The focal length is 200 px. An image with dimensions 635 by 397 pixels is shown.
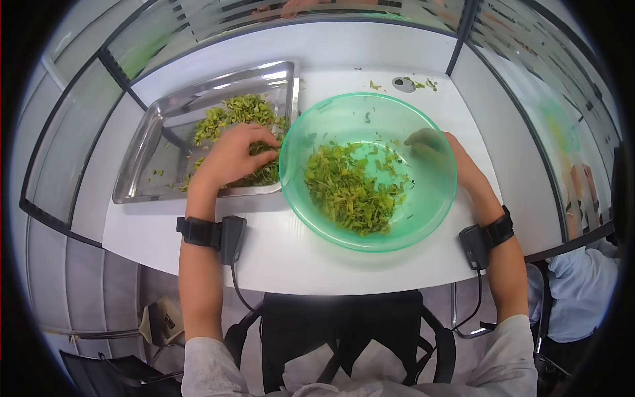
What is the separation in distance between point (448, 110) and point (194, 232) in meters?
0.527

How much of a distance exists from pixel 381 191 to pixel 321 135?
146 millimetres

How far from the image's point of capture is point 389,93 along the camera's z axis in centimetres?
38.4

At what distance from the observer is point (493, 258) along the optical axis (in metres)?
0.208

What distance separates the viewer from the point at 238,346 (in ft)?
1.039

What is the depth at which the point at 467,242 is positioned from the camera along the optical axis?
0.766ft

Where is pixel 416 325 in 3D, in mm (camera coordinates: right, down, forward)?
(280, 374, 438)

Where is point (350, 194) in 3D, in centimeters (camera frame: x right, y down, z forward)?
(4.6, 0.0, 28.9)

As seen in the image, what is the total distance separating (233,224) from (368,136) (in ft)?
0.862

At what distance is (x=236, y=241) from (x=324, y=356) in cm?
34.6

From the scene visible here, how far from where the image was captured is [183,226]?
232 mm

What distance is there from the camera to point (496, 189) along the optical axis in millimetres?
281

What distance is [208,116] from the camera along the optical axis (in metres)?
0.397

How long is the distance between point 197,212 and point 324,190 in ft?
0.590

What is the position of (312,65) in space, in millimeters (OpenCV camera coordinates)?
(-15, -319, 432)

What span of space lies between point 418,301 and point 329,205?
1.411ft

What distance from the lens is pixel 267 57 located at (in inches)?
17.14

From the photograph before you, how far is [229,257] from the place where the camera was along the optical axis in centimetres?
25.8
